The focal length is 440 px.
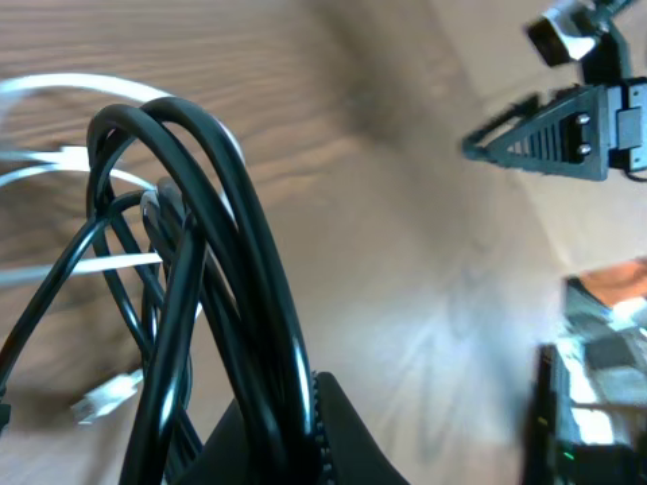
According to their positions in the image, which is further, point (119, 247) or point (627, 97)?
point (627, 97)

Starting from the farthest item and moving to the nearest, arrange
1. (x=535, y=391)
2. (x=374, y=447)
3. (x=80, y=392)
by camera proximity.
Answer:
1. (x=535, y=391)
2. (x=80, y=392)
3. (x=374, y=447)

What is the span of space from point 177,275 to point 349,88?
1.380ft

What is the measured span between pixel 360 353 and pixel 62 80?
0.256m

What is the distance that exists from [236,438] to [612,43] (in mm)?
379

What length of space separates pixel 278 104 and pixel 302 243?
118 mm

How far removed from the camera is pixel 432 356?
40.5 cm

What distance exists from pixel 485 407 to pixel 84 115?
444 mm

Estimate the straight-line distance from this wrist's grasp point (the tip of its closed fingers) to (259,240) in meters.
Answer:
0.041

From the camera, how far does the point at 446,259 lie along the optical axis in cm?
50.3

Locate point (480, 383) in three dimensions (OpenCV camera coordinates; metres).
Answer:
(0.162, 0.146, 0.465)

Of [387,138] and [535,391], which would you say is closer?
[387,138]

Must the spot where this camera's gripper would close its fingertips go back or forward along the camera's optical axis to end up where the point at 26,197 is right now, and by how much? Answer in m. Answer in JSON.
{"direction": "forward", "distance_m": 0.084}

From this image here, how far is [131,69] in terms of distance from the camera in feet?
0.803

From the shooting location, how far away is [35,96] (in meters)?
0.196

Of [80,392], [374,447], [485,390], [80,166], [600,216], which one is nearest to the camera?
[374,447]

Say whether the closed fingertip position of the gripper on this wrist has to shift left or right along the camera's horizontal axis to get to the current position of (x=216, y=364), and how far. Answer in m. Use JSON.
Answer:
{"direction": "left", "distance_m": 0.049}

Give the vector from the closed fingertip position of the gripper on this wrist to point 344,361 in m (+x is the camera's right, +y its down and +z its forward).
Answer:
(0.022, 0.050, 0.213)

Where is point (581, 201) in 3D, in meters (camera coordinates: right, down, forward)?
(0.512, -0.082, 0.906)

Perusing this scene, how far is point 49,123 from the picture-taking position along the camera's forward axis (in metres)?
0.197

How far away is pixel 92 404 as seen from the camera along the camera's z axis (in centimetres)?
17.3

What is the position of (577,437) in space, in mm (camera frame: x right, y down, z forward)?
(290, 224, 520)

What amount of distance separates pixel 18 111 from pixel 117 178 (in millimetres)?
51

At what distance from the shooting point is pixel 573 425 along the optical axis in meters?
0.540

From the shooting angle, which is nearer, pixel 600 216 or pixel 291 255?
pixel 291 255

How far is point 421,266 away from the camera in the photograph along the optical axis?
1.467 feet

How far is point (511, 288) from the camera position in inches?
25.44
